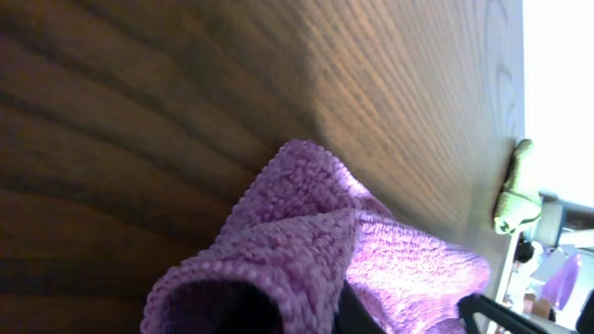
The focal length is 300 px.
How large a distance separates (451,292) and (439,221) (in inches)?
2.28

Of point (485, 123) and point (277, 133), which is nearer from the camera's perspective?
point (277, 133)

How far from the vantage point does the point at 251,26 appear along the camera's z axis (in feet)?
0.252

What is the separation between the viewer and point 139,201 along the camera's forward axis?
6.5 cm

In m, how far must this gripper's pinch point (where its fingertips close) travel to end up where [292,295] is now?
0.037

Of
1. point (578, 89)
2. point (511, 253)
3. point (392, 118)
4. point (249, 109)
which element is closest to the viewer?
point (249, 109)

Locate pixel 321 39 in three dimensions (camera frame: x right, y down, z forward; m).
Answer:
(0.007, -0.042, 0.098)

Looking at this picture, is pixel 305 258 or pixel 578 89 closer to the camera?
pixel 305 258

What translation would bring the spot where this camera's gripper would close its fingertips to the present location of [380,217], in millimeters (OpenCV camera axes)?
(37, -12, 38)

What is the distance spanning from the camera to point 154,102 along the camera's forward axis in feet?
0.206

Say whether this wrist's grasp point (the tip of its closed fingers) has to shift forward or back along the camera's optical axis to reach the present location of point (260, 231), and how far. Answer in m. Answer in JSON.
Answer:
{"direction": "back", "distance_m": 0.021}

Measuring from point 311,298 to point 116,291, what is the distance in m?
0.042

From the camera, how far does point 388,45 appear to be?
0.433 feet

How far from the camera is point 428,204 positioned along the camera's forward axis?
0.225m

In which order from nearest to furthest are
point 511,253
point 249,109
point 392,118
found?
point 249,109, point 392,118, point 511,253

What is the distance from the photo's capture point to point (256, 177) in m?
0.088

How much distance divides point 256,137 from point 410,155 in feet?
0.392

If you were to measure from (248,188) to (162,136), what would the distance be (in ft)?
0.096

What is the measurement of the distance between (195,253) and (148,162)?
0.091 feet

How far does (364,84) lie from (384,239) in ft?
0.227

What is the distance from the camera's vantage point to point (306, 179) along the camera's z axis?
9.7 centimetres

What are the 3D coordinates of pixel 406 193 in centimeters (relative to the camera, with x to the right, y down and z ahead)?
(6.5, 1.6, 18.5)

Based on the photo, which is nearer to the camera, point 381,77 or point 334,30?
point 334,30

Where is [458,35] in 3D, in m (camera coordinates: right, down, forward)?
(0.105, -0.087, 0.198)

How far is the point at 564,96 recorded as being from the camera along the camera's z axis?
0.535 meters

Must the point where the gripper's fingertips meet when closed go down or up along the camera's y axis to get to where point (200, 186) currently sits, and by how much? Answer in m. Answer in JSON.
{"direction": "up", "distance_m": 0.029}

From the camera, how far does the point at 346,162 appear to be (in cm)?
12.5
